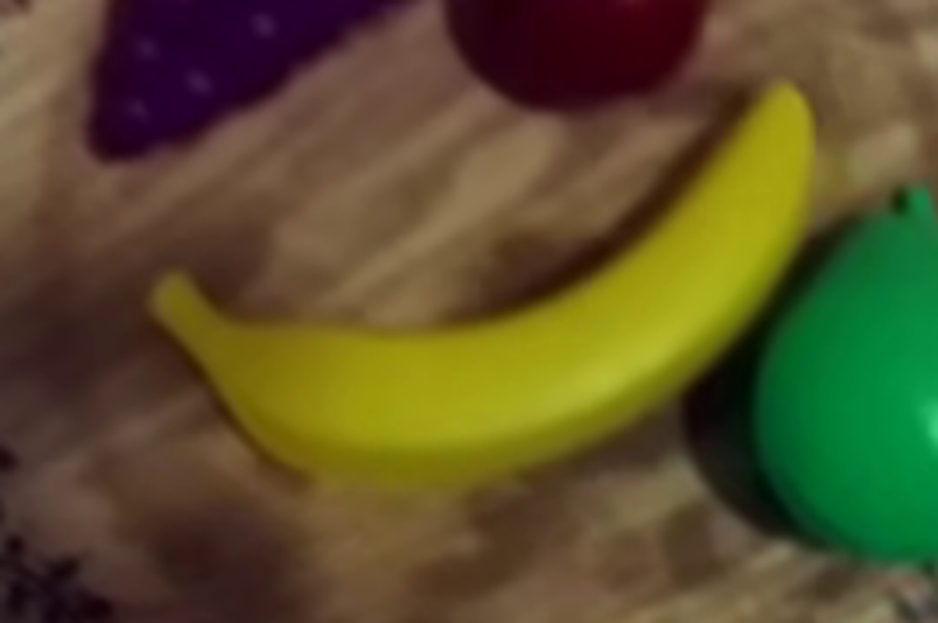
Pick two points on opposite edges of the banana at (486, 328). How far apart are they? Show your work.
True size ~ 13.4 cm
Endpoints: (230, 409), (804, 228)
Apparent size = sqrt((804 - 230)**2 + (409 - 228)**2) = 602 px
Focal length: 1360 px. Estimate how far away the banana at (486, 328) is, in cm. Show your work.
Depth = focal length * true size / apparent size = 1360 * 13.4 / 602 = 30.3 cm
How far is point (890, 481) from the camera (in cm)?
28.1
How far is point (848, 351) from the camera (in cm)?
28.4
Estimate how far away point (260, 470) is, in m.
0.305
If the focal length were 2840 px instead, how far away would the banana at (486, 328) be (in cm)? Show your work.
Depth = focal length * true size / apparent size = 2840 * 13.4 / 602 = 63.2 cm
